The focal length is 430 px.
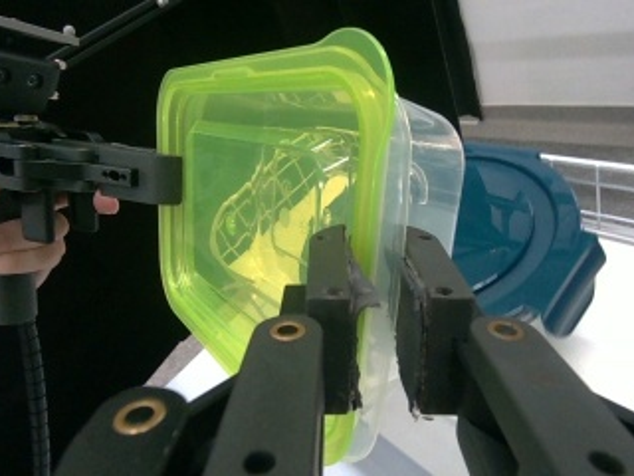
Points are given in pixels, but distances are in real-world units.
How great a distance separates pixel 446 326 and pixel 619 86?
72.71 inches

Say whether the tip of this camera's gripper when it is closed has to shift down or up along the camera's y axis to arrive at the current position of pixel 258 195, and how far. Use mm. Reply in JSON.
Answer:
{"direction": "up", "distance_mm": 27}

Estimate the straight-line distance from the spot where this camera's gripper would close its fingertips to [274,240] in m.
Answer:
0.080

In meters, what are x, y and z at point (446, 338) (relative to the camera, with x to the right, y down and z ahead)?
(0.022, 0.017, 0.073)

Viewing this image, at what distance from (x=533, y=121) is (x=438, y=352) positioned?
1.985 meters

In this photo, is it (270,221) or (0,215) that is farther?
(0,215)

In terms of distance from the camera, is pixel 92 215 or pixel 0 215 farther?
pixel 92 215

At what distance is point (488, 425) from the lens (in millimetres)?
65

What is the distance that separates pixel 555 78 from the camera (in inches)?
63.69

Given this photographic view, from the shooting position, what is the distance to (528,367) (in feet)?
0.190

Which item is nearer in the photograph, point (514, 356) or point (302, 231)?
point (514, 356)

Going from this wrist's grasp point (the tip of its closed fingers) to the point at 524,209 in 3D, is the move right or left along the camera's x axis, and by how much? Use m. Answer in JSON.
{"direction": "right", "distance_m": 0.093}

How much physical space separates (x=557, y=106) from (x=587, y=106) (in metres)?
0.113

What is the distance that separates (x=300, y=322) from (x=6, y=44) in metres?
0.250

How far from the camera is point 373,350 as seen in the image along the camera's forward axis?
0.097 metres

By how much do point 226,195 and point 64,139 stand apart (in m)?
0.107

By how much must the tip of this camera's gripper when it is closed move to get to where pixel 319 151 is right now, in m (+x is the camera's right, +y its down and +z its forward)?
(-0.012, -0.041, 0.049)

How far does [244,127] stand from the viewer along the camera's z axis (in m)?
0.185

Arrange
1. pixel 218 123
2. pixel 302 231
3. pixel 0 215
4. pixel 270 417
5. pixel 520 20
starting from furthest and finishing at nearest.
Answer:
pixel 520 20 → pixel 0 215 → pixel 218 123 → pixel 302 231 → pixel 270 417

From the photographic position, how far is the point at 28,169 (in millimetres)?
188

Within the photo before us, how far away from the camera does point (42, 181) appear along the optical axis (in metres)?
0.193

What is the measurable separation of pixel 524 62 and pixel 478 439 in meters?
1.920

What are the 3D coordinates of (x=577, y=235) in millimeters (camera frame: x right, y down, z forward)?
(120, -1, 192)

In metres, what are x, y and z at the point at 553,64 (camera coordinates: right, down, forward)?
(0.895, -0.655, 1.581)

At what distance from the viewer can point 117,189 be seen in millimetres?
206

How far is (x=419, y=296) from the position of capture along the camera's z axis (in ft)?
0.257

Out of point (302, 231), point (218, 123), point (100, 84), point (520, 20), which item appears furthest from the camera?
point (520, 20)
